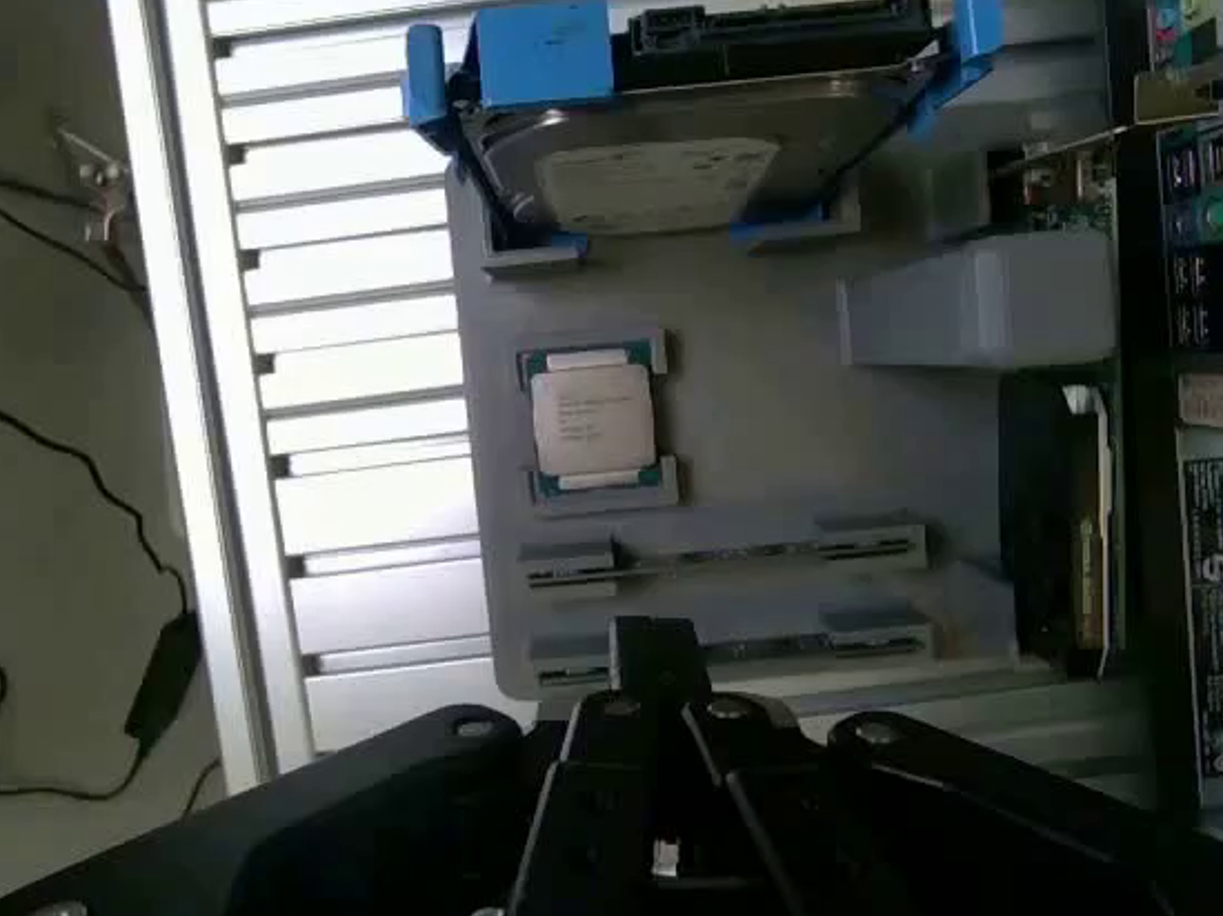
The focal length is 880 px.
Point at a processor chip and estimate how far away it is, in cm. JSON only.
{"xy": [590, 410], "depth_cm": 31.2}
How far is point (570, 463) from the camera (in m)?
0.314
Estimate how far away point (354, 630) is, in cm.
34.3
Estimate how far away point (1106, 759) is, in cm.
33.8
